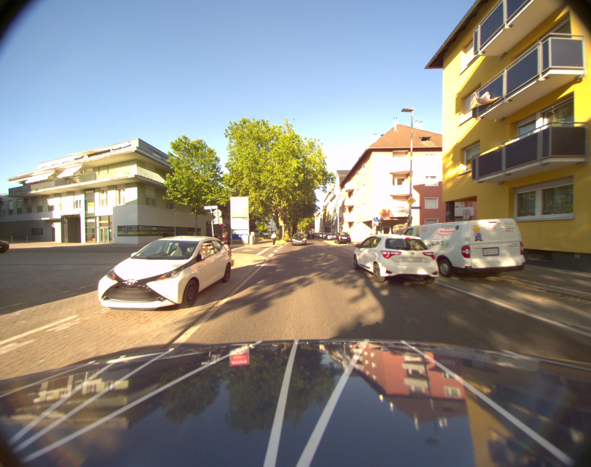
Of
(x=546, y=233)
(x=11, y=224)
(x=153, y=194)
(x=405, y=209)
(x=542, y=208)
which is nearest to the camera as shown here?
(x=546, y=233)

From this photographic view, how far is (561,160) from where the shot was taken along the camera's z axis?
6547 millimetres

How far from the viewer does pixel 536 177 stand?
797 cm

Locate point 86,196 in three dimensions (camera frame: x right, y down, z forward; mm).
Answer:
(-31176, -5862, 30848)

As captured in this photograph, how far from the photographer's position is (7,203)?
133 feet

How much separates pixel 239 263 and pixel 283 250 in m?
7.57

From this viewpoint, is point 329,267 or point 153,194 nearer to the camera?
point 329,267

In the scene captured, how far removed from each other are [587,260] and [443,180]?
7.65 meters

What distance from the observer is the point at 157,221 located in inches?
1184

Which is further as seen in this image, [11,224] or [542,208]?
[11,224]

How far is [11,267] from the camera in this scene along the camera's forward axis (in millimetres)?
9785

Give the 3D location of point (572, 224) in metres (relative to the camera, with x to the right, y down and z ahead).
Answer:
(9.20, -0.38, 6.91)

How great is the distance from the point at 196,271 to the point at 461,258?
24.6ft

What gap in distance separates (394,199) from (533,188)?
18.6 meters

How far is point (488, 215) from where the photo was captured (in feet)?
32.9

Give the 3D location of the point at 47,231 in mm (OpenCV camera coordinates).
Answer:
(-42070, -665, 35043)

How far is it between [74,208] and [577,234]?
50.1m

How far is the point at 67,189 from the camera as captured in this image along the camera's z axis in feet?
98.4

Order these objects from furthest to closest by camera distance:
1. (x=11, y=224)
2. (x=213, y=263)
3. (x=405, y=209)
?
(x=11, y=224), (x=405, y=209), (x=213, y=263)

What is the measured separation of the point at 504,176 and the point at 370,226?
22.2m

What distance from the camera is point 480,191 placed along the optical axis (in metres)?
10.4

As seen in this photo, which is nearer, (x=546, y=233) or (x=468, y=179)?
(x=546, y=233)

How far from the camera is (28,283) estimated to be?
6653mm
